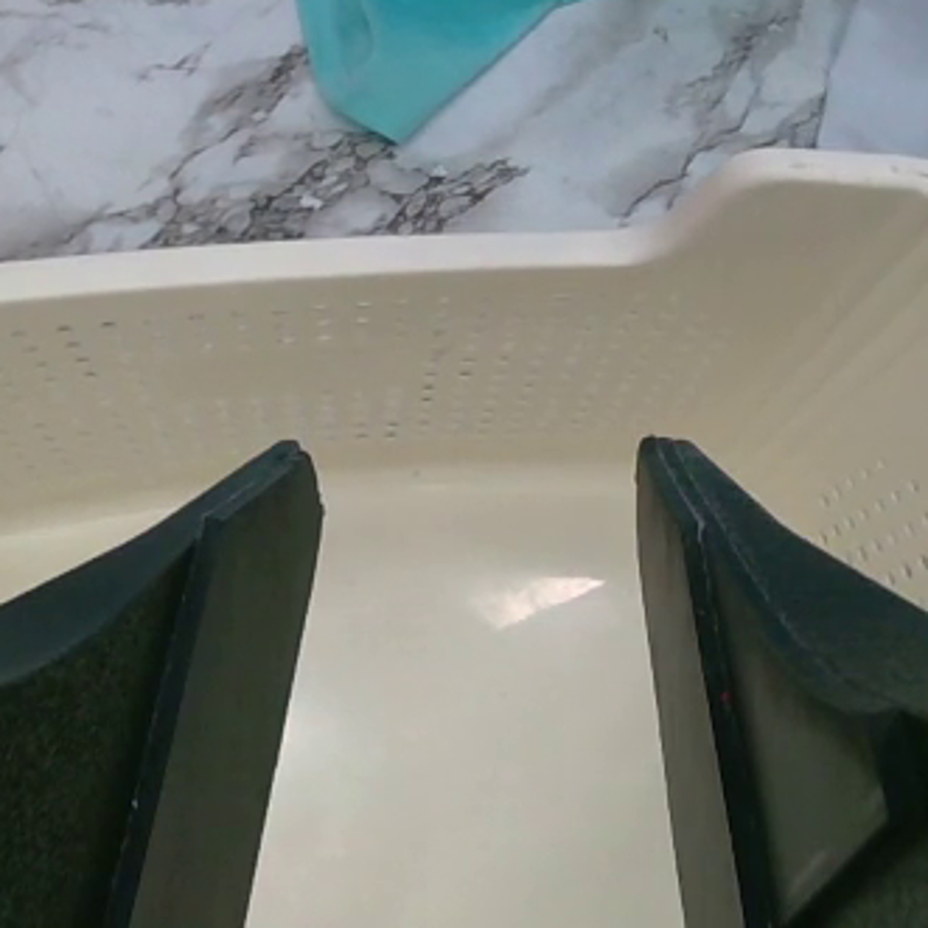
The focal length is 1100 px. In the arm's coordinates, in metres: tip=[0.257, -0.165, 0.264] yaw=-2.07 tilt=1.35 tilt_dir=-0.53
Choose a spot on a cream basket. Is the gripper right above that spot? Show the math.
Cream basket: pixel (464, 340)
Spot straight below the gripper: (400, 716)
Gap right in the image ≈ 0.009 m
Gap up in the image ≈ 0.080 m
Image right, in the arm's axes = (cos(yaw), sin(yaw)) = (cos(-2.07), sin(-2.07)) = (-0.479, -0.878)
Image up, in the arm's axes = (-sin(yaw), cos(yaw)) = (0.878, -0.479)
Move = gap right × image right + gap up × image up = 0.009 × (-0.479, -0.878) + 0.080 × (0.878, -0.479) = (0.066, -0.046) m
New position = tip + move = (0.257, -0.165) + (0.066, -0.046) = (0.323, -0.211) m
Distance to move = √(0.066² + (-0.046)²) = 0.080 m
Lined up (within 0.02 m)? 0.080 ≥ 0.02, so no
